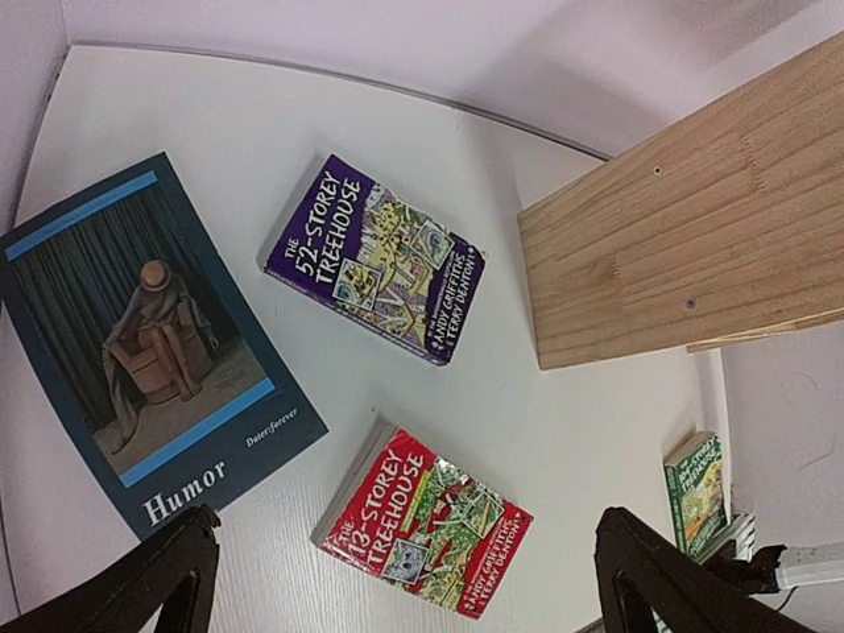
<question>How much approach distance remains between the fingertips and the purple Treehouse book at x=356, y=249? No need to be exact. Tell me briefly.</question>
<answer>About 33 centimeters along the axis.</answer>
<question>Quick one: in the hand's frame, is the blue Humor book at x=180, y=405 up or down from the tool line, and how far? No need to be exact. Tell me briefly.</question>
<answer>You'd move 10 centimeters down.</answer>
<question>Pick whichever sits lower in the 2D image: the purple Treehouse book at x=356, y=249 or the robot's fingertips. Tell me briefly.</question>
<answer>In the 2D image, the robot's fingertips appear lower than the purple Treehouse book at x=356, y=249.</answer>
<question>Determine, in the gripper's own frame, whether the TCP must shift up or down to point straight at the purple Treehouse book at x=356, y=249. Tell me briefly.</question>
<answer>The gripper should go down.</answer>
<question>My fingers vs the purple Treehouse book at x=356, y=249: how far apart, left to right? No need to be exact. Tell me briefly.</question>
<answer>It's 5 centimeters left.</answer>
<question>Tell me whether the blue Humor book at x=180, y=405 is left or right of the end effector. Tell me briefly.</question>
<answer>Pretty sure it's left.</answer>
